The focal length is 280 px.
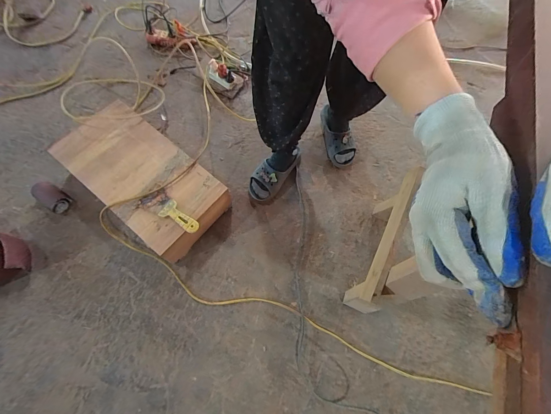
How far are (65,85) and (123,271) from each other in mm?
806

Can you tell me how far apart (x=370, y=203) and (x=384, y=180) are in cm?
11.4

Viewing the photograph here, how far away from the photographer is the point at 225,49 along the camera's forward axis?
3.797 feet

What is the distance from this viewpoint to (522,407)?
6.36 inches

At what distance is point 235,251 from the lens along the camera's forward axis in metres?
0.926

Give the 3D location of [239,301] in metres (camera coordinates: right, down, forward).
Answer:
(-0.112, 0.295, 0.872)

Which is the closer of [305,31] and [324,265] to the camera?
[305,31]

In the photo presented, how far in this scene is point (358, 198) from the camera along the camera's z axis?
1020 mm

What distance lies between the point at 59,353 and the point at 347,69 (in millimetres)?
1170

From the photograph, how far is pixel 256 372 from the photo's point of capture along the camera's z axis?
80.6 cm

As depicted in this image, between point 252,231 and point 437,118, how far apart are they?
2.509ft

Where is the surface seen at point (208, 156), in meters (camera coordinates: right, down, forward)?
(-0.249, -0.188, 1.046)

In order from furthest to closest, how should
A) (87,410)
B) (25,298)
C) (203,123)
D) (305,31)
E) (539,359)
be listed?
(203,123) > (25,298) > (87,410) > (305,31) > (539,359)

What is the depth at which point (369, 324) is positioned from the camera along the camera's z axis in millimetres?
863

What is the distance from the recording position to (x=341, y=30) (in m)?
0.299

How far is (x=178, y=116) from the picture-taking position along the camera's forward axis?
1116mm

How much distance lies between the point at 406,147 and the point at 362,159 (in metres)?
0.182

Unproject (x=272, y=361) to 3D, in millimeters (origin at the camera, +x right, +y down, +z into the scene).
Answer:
(-10, 451, 817)

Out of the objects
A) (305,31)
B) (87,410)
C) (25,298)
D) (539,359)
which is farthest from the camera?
(25,298)

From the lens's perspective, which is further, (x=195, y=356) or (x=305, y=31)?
(x=195, y=356)

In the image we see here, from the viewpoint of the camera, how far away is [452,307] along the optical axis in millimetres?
904

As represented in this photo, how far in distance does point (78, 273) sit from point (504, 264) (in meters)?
1.077
